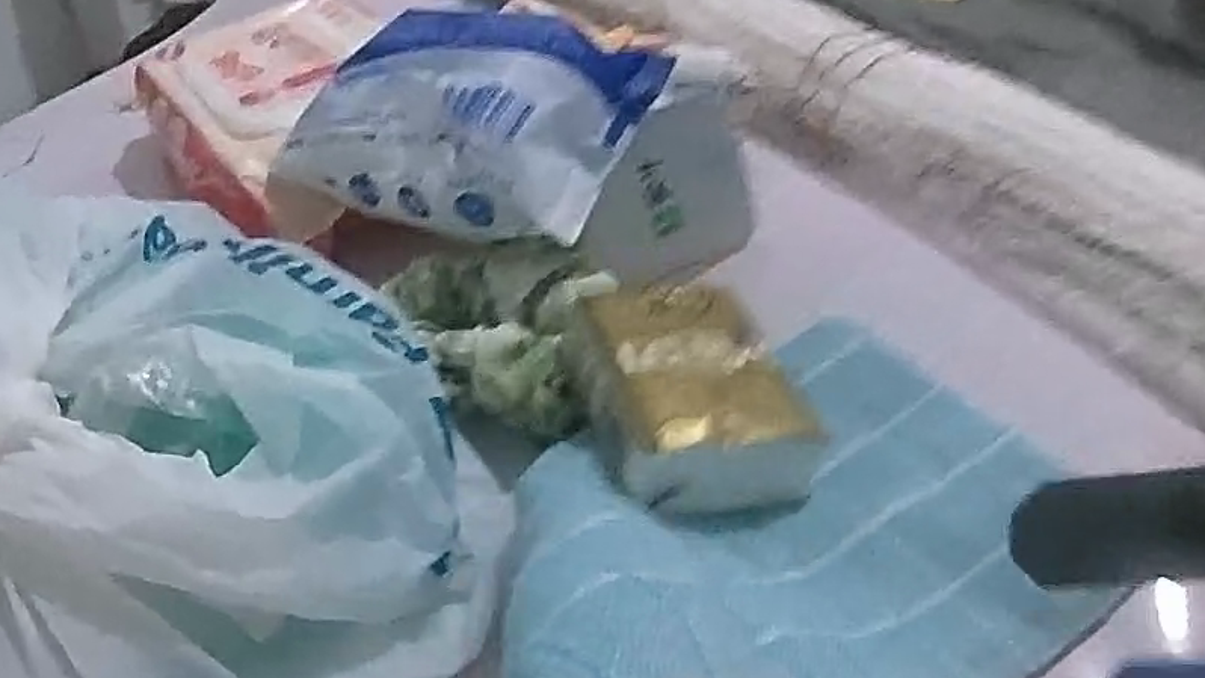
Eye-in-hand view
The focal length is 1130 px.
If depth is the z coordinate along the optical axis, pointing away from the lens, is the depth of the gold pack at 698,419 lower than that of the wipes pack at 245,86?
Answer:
Yes.
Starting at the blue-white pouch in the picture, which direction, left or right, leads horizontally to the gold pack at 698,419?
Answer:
Right.
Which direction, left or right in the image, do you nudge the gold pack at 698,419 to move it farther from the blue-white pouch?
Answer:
Right.
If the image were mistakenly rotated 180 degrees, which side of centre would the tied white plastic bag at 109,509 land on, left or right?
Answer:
Right.
